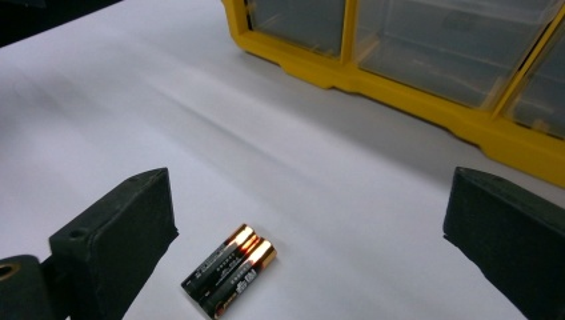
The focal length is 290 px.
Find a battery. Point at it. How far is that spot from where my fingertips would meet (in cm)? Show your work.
Where the fingertips would meet: at (304, 176), depth ≈ 11.2 cm
Battery: at (196, 283), depth ≈ 15.7 cm
Ahead = object depth − fingertip depth = 15.7 − 11.2 = 4.5 cm
Right of the fingertips ≈ -5.5 cm
Down from the fingertips ≈ 6.1 cm
Straight-line distance = √(ahead² + right² + down²) = √(4.5² + (-5.5)² + 6.1²) = 9.4 cm
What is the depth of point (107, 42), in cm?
38.0
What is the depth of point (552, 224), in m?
0.062
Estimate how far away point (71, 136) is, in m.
0.259
